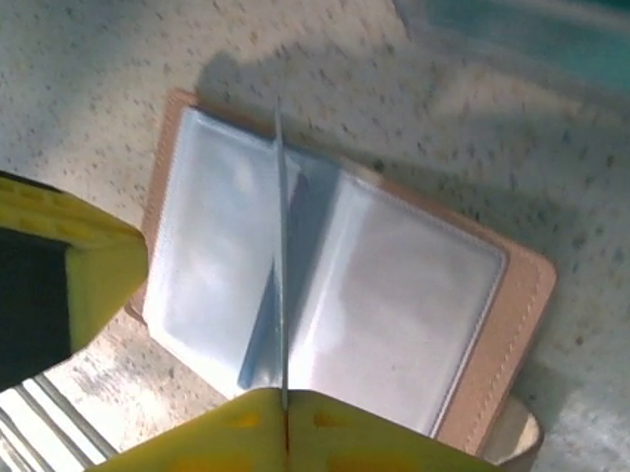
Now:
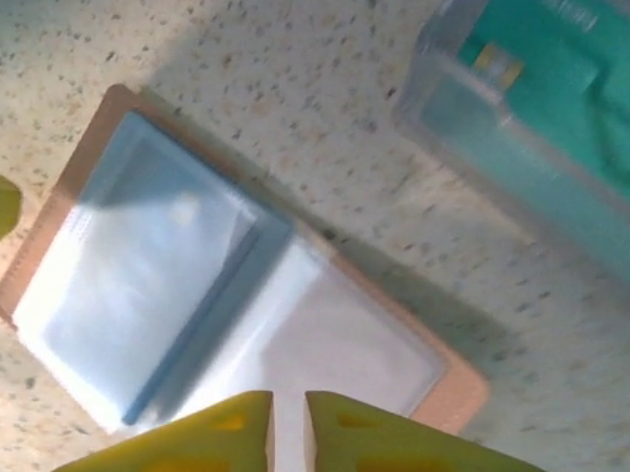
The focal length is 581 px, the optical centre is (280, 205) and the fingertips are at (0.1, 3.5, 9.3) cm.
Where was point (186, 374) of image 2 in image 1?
[283, 327]
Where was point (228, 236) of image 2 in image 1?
[283, 190]
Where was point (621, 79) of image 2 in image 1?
out of view
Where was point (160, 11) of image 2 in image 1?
[193, 15]
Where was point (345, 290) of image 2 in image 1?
[399, 213]
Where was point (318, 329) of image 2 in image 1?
[383, 256]
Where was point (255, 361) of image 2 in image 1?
[335, 300]
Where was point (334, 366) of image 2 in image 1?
[404, 286]
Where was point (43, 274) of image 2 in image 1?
[154, 271]
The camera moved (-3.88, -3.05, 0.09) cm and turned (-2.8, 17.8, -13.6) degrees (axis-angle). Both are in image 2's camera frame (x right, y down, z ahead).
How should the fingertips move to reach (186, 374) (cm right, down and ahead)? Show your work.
Same point in image 1: (283, 327)
Lens distortion: small
Corrected for the turn = (283, 327) rotated by (2.8, -17.8, 13.6) degrees = (72, 279)
Disparity in x = 72 - 186 = -114 px
Pixels from centre = 72 - 280 = -208 px
Depth = (focal length * move right - pixels from centre * move ahead) / disparity = (581 * (-3.88) - (-208) * 0.09) / (-114) = (-2254.28 - (-18.72)) / (-114) = -2235.56 / (-114) = 19.6 cm
Right of the camera = (x - centre x) * depth / focal length = (186 - 280) * 19.6 / 581 = -3.2 cm
Down from the camera = (y - centre y) * depth / focal length = (374 - 205) * 19.6 / 581 = 5.7 cm
From the fingertips = (right, down, depth) - fingertips = (-3.2, 5.7, 19.6) - (0.1, 3.5, 9.3) = (-3.3, 2.2, 10.3) cm
Is that point where the fingertips would close? no
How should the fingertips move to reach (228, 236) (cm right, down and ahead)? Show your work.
Same point in image 1: (283, 190)
Lens distortion: small
Corrected for the turn = (283, 190) rotated by (2.8, -17.8, 13.6) degrees = (106, 139)
Disparity in x = 106 - 228 = -122 px
Pixels from centre = 106 - 280 = -174 px
Depth = (focal length * move right - pixels from centre * move ahead) / disparity = (581 * (-3.88) - (-174) * 0.09) / (-122) = (-2254.28 - (-15.66)) / (-122) = -2238.62 / (-122) = 18.3 cm
Right of the camera = (x - centre x) * depth / focal length = (228 - 280) * 18.3 / 581 = -1.6 cm
Down from the camera = (y - centre y) * depth / focal length = (236 - 205) * 18.3 / 581 = 1.0 cm
From the fingertips = (right, down, depth) - fingertips = (-1.6, 1.0, 18.3) - (0.1, 3.5, 9.3) = (-1.7, -2.5, 9.0) cm
Is that point where the fingertips would close? no
